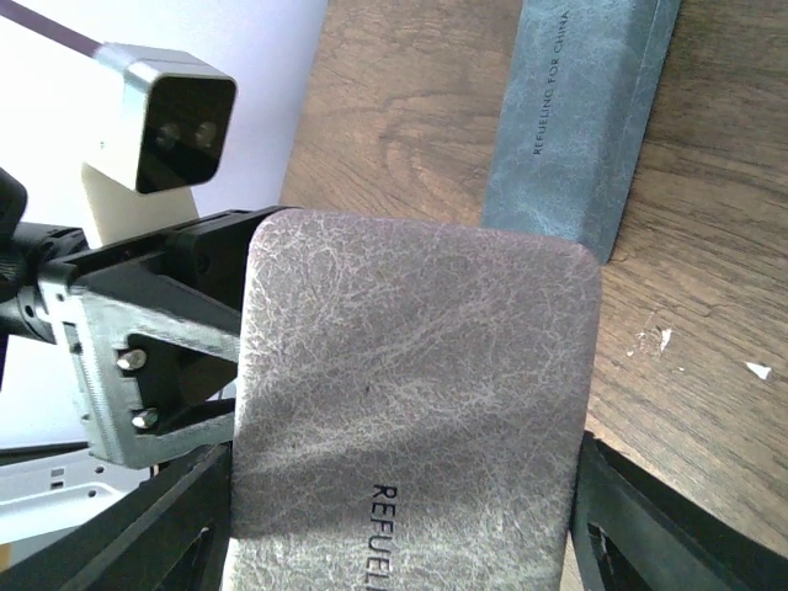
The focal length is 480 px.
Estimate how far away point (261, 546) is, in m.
0.09
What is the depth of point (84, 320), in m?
0.14
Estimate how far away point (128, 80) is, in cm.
14.3
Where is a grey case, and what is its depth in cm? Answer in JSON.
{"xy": [414, 369], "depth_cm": 8.3}
